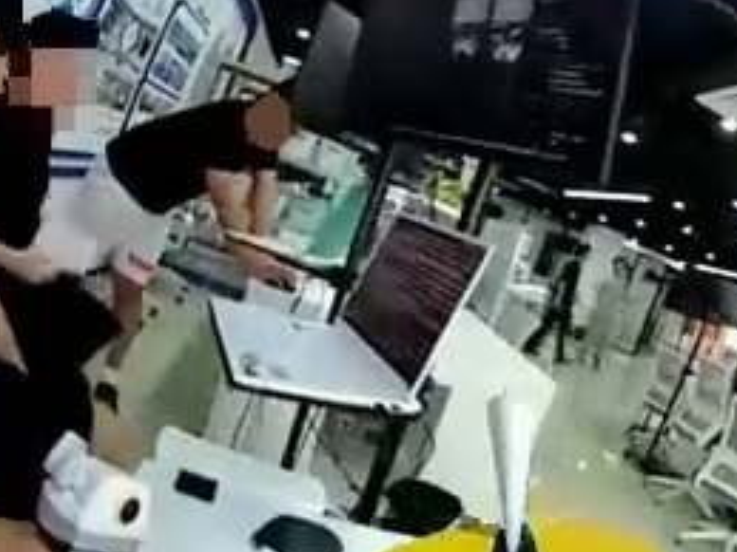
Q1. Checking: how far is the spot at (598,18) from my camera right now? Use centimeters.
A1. 65.9 cm

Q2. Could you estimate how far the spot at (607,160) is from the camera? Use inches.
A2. 26.4 in

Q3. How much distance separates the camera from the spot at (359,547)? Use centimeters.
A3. 67.2 cm

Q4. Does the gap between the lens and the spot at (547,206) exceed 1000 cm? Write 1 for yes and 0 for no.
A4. 0

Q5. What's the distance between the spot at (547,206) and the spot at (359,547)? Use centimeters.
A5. 466.2 cm

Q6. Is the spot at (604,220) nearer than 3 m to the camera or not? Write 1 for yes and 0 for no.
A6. 0

